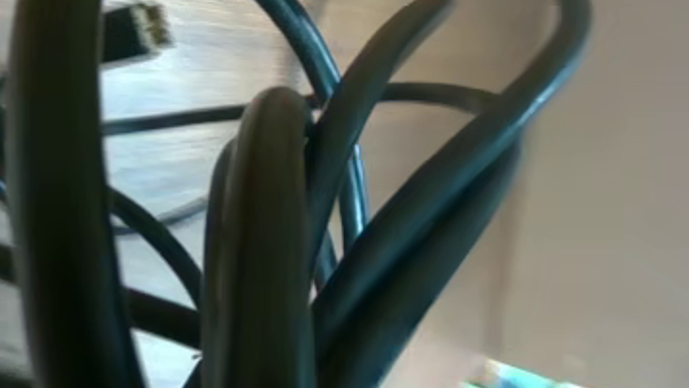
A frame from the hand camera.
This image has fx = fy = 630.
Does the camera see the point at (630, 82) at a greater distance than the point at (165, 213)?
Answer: yes
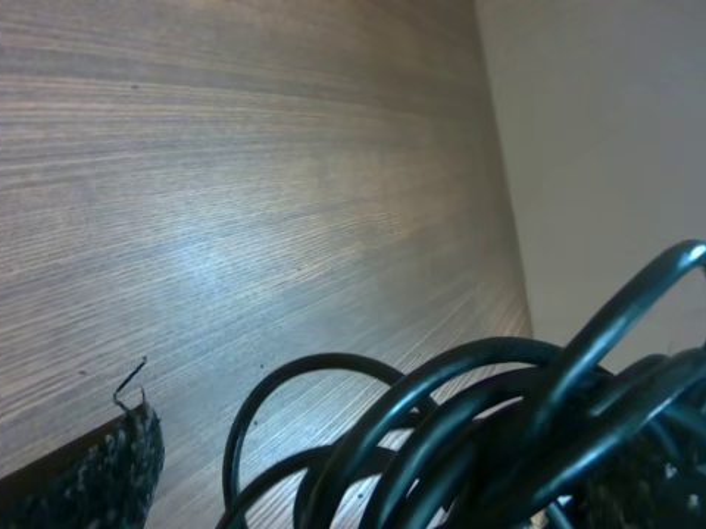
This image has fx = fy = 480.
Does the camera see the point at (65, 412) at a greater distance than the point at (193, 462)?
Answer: no
